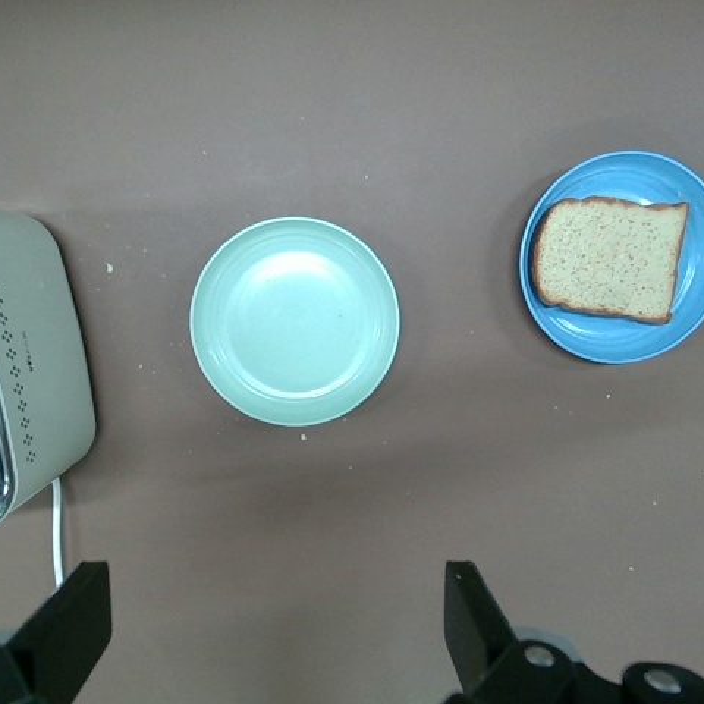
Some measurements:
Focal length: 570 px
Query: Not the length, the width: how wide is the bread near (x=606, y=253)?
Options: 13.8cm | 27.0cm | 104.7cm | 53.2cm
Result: 13.8cm
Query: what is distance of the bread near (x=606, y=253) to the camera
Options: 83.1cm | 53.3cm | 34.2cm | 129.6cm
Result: 53.3cm
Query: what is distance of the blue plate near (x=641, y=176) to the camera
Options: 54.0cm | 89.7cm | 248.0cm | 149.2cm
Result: 54.0cm
